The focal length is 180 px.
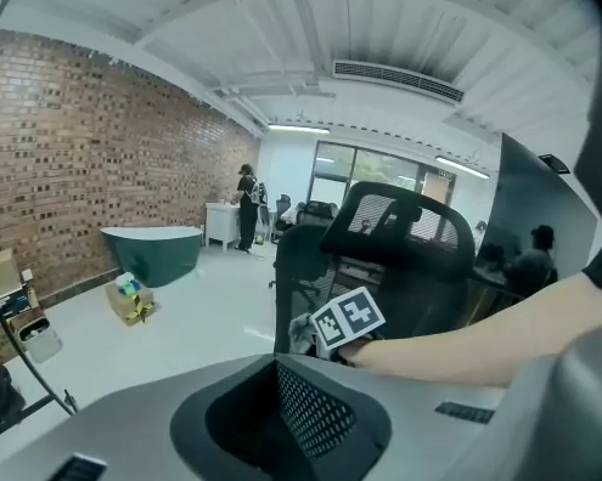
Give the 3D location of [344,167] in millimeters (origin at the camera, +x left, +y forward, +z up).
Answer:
(-1036, 4178, 1719)

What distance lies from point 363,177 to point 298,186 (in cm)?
151.0

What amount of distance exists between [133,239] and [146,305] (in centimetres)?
60.4

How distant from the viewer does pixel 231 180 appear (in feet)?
11.843

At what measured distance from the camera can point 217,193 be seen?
324.5 centimetres

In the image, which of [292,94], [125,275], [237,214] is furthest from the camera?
[237,214]

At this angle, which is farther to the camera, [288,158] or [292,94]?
[288,158]

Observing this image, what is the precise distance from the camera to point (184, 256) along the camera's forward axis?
1.914m

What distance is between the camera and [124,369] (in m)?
0.681

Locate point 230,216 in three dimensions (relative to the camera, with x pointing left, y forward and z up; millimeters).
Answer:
(1207, 3014, 426)

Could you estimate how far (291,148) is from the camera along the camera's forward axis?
425.8 centimetres

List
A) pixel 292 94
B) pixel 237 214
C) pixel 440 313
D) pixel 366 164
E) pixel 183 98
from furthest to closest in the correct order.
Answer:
pixel 366 164 → pixel 237 214 → pixel 292 94 → pixel 183 98 → pixel 440 313

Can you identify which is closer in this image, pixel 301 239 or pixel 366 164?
pixel 301 239

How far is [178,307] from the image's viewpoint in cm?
144.1

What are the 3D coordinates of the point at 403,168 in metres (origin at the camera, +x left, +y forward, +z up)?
(-2.307, 3.835, 1.639)

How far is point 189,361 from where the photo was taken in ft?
3.158

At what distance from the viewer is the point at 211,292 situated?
1.837 m

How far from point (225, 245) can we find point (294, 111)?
9.652 feet

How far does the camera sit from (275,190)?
449.8 cm

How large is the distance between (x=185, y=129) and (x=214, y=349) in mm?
2801

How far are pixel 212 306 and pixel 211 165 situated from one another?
96.69 inches

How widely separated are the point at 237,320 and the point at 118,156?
6.978 feet

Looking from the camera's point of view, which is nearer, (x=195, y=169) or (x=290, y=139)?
(x=195, y=169)
